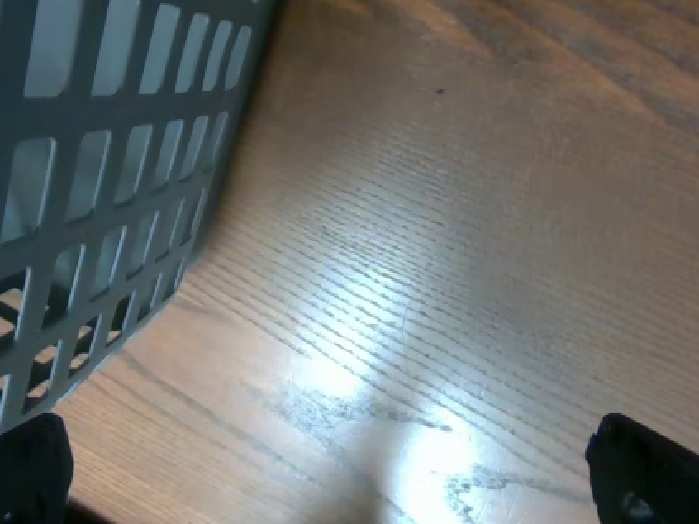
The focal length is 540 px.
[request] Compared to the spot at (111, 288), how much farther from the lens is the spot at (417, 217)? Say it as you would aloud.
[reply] eight centimetres
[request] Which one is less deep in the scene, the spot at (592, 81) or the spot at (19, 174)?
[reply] the spot at (592, 81)
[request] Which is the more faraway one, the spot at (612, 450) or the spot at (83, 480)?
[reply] the spot at (83, 480)
